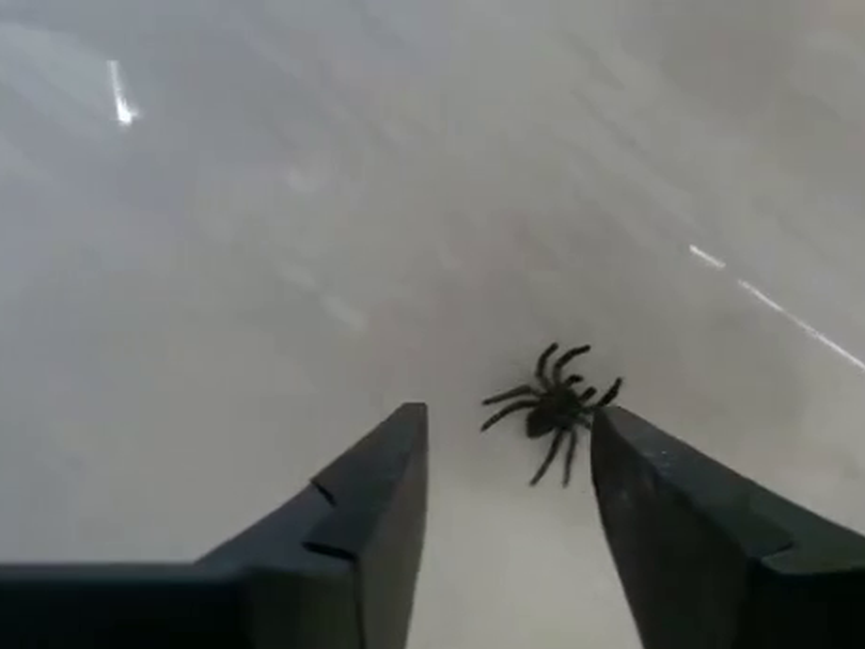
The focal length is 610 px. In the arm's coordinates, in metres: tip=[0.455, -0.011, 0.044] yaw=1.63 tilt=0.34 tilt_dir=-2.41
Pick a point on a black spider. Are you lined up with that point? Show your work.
Black spider: at (565, 411)
Spot straight below the gripper: (548, 398)
Offset right in the picture: about 0.004 m
Offset up in the picture: about -0.002 m
Picture right, in the arm's axes = (cos(yaw), sin(yaw)) = (cos(1.63), sin(1.63)) = (-0.059, 0.998)
Picture up, in the arm's axes = (-sin(yaw), cos(yaw)) = (-0.998, -0.059)
Move = offset right * picture right + offset up * picture up = 0.004 * (-0.059, 0.998) + (-0.002) * (-0.998, -0.059) = (0.002, 0.004) m
Goal = tip + move = (0.455, -0.011) + (0.002, 0.004) = (0.457, -0.007) m
Length of the move = sqrt(0.002^2 + 0.004^2) = 0.004 m
Lined up (within 0.02 m)? 0.004 < 0.02, so yes
